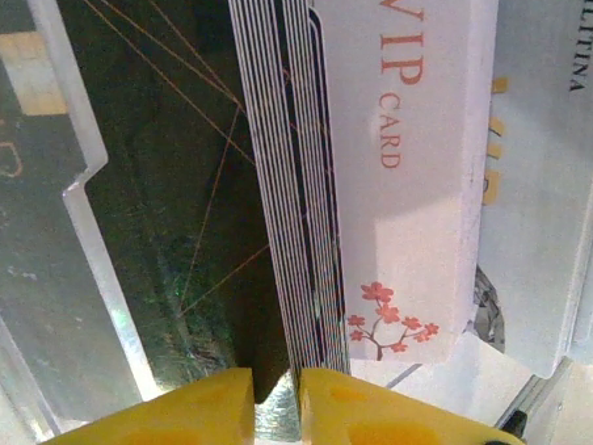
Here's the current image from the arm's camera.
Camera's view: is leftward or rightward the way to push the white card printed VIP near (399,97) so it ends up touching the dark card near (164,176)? leftward
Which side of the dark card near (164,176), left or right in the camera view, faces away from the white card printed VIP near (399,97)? left
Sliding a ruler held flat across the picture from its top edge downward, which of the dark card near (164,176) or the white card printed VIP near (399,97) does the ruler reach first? the white card printed VIP
